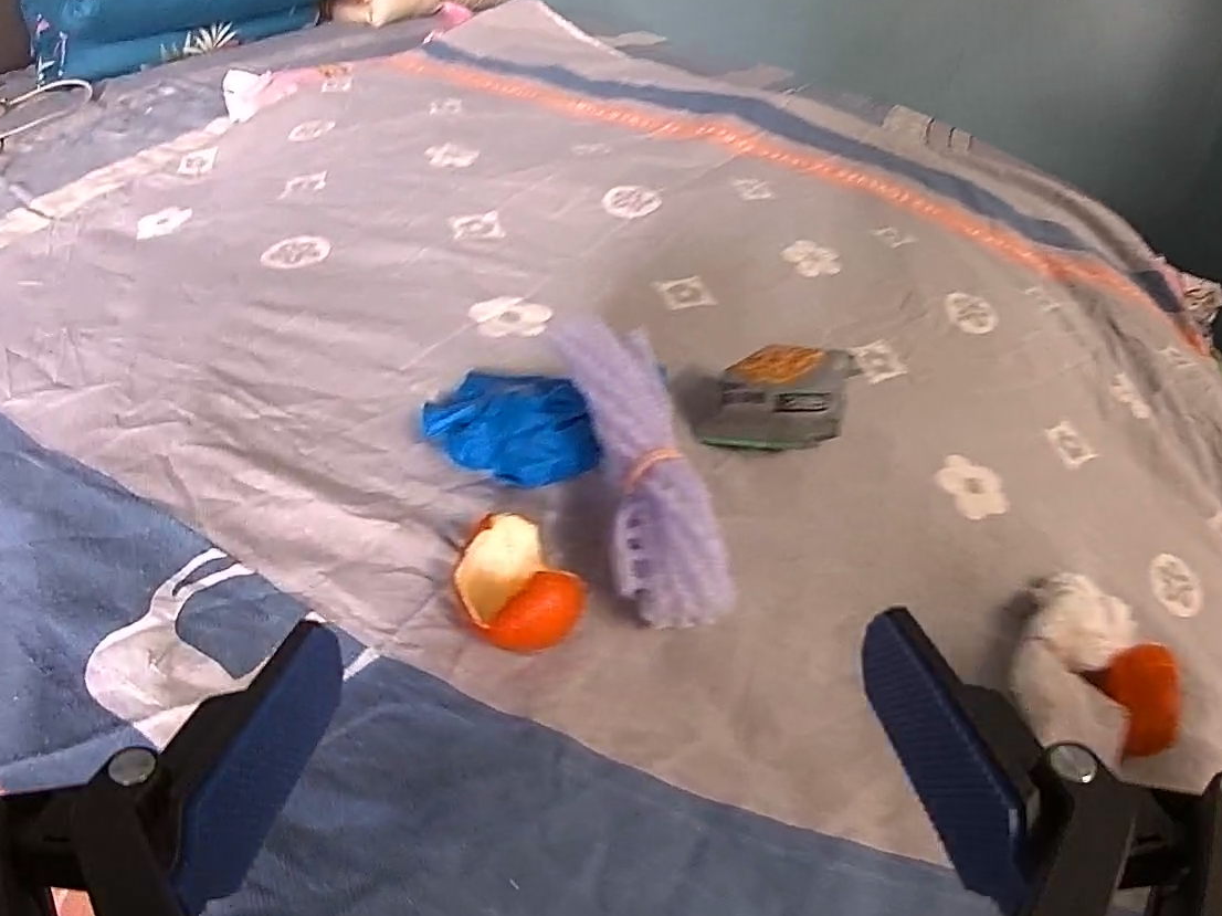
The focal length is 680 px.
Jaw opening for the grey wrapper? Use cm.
6.8 cm
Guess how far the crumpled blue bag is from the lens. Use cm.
28.2 cm
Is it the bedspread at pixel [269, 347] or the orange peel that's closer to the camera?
the orange peel
